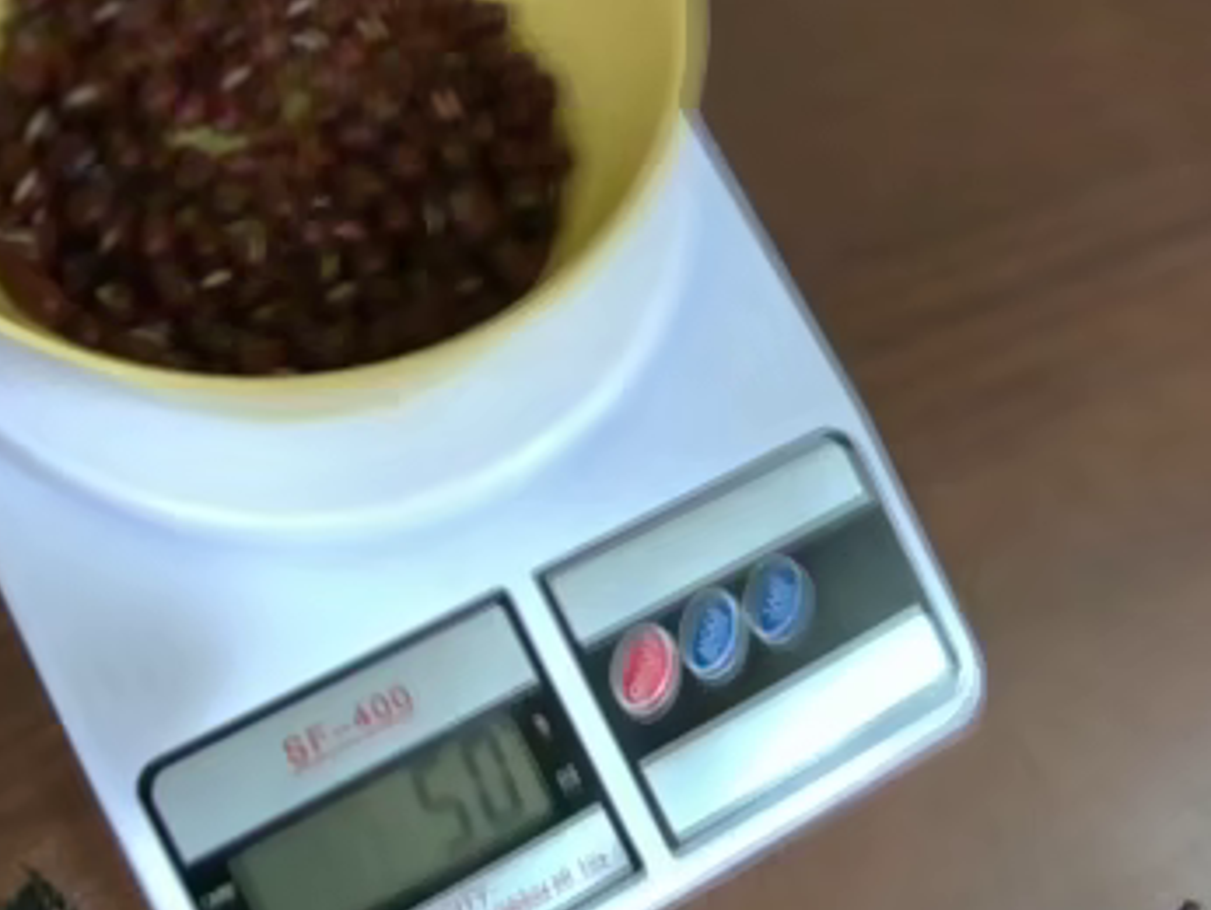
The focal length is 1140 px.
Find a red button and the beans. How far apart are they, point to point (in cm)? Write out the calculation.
Red button: pixel (649, 673), depth: about 20.5 cm
Beans: pixel (257, 131), depth: about 18.4 cm
Gap in the image plane: about 11.1 cm
Depth gap = 20.5 - 18.4 = 2.1 cm
Distance = sqrt(gap in the image plane^2 + depth gap^2) = sqrt(11.1^2 + 2.1^2) = 11.3 cm
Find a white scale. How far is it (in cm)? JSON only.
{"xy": [33, 537], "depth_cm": 18.6}
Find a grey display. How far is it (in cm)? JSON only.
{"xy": [421, 820], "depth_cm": 19.3}
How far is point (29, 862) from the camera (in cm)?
19.6
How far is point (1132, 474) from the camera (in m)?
0.258
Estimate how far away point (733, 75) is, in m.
0.261
